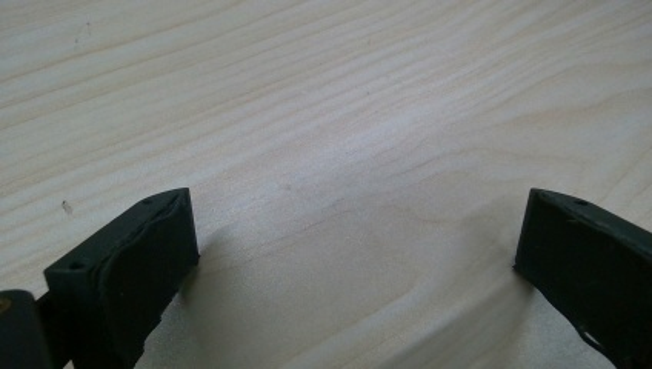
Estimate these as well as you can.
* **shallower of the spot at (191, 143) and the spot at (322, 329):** spot at (322, 329)
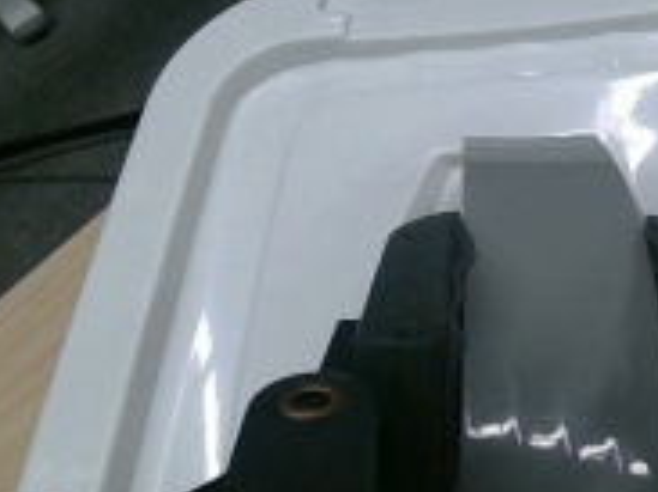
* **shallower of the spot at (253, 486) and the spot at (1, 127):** spot at (253, 486)
